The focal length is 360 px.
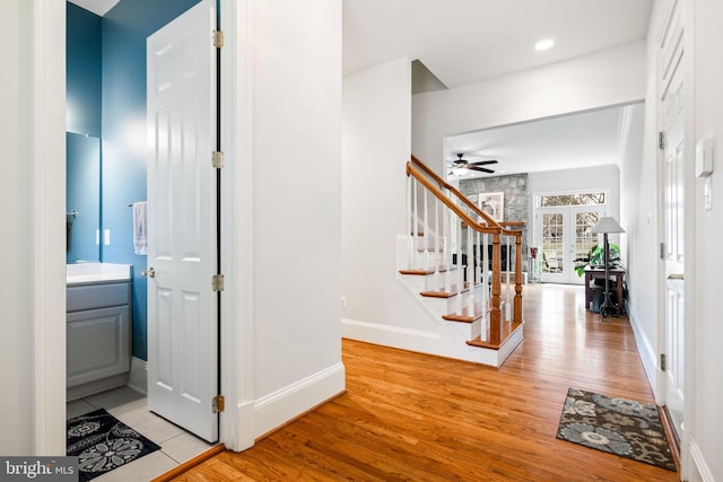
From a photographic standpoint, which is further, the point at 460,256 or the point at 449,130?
the point at 449,130

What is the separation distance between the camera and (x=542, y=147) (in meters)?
7.06

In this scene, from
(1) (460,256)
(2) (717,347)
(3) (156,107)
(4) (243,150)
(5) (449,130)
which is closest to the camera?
(2) (717,347)

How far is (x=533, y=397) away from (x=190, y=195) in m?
2.61

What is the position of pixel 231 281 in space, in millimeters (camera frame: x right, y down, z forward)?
(-674, 210, 1839)

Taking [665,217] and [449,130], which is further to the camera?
[449,130]

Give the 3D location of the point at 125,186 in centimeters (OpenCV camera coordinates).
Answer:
(-180, -41, 271)

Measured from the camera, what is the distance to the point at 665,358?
2371mm

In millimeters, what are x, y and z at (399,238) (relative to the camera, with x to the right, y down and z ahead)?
(385, -23, 3623)

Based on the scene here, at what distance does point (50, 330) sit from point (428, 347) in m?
2.87

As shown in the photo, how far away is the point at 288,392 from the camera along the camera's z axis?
2.12 metres

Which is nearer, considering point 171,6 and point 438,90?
point 171,6

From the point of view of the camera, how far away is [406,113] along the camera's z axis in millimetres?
3650

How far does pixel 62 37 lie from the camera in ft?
4.06

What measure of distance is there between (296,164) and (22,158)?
1278 mm

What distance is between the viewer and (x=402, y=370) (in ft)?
9.81

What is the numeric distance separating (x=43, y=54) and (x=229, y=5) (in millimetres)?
956

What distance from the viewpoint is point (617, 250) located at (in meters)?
7.07

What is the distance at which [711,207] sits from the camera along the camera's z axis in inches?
52.5

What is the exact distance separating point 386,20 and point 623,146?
5549 mm

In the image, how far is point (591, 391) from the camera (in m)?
2.62

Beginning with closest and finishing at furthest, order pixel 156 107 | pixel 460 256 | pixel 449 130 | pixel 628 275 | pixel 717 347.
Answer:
pixel 717 347
pixel 156 107
pixel 460 256
pixel 449 130
pixel 628 275

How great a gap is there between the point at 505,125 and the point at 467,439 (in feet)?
11.2
